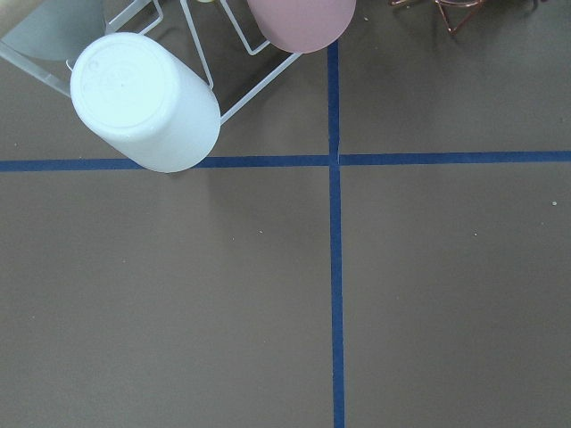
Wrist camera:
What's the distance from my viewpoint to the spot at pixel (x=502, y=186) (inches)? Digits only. 14.7
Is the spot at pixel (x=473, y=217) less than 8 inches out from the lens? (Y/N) N
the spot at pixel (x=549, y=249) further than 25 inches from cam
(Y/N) N
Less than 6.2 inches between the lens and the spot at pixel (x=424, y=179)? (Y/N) N
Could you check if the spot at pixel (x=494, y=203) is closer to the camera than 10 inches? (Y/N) N
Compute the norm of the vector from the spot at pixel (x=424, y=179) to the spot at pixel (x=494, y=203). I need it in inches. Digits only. 2.6
